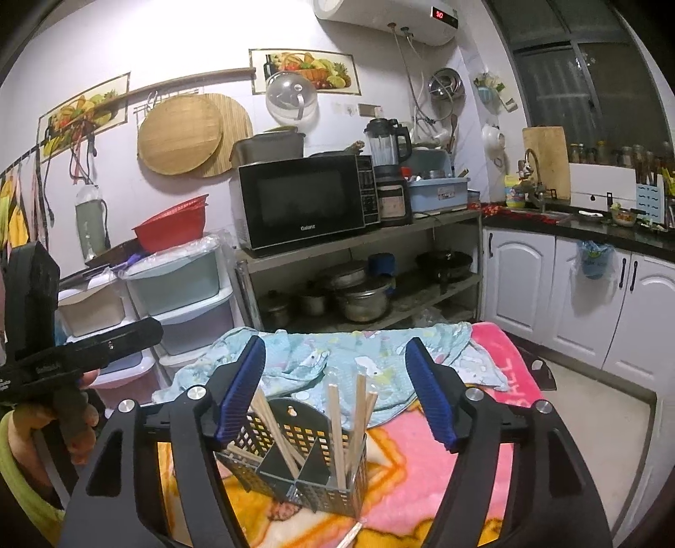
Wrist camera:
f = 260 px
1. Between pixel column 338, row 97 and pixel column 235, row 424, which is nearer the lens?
pixel column 235, row 424
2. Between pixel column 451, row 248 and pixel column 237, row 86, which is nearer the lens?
pixel column 237, row 86
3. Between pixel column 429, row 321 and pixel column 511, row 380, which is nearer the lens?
pixel column 511, row 380
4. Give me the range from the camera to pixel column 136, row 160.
roughly 75.9 cm
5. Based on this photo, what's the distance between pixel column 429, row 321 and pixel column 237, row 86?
roughly 138.8 cm
